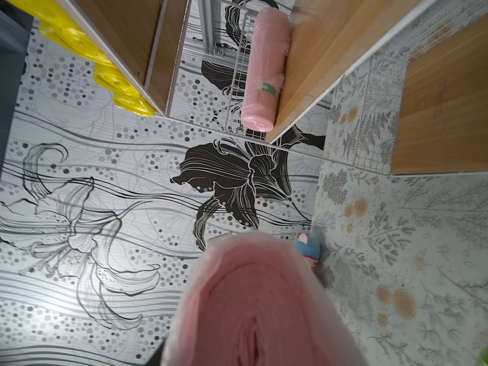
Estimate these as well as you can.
Query: Which direction, left or right, aligns the end effector with the roll at column 270, row 41?
a) left
b) right
Result: b
Query: How much more forward travel do the fingers need to be level with the roll at column 270, row 41?
a) 0.558 m
b) 0.376 m
c) 0.254 m
Result: c
